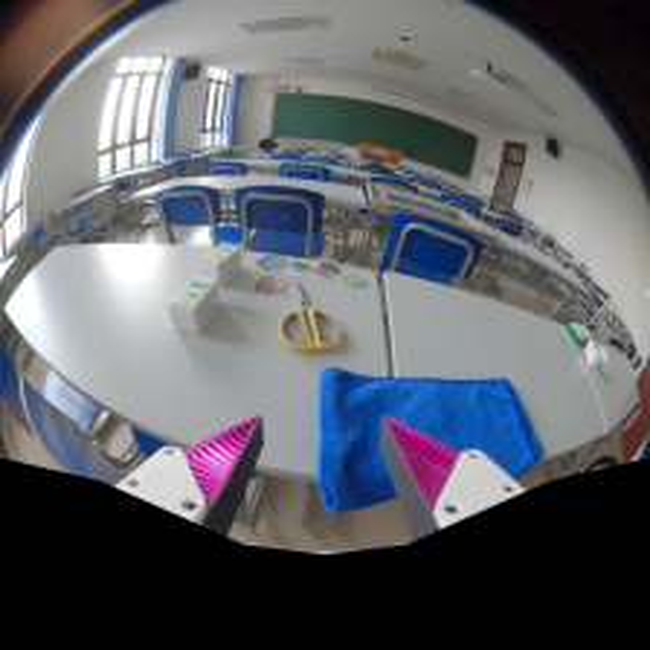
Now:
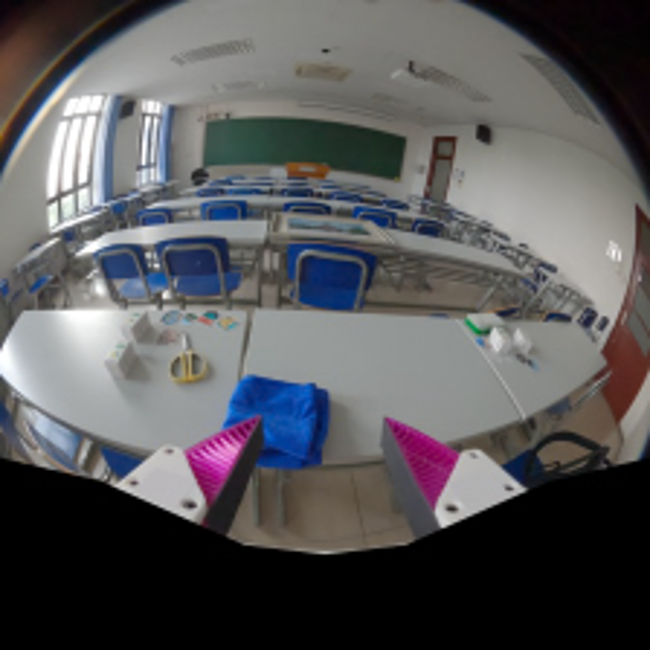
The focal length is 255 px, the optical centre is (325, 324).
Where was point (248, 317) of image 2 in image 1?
[378, 279]
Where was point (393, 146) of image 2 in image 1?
[464, 143]
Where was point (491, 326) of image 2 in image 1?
[588, 338]
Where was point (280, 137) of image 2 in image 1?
[352, 118]
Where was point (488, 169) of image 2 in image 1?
[556, 183]
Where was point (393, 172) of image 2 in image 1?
[463, 169]
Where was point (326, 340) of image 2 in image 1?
[472, 323]
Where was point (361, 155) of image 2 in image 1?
[433, 147]
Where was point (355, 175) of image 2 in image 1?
[426, 166]
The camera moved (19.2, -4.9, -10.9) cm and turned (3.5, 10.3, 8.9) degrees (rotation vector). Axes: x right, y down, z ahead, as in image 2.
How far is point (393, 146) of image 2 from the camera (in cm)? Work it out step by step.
Same point in image 1: (464, 143)
Lens distortion: too large to triangulate
Estimated depth ≈ 574.9 cm
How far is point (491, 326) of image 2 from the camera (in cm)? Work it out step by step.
Same point in image 1: (588, 338)
Lens distortion: too large to triangulate
Estimated depth ≈ 67.6 cm
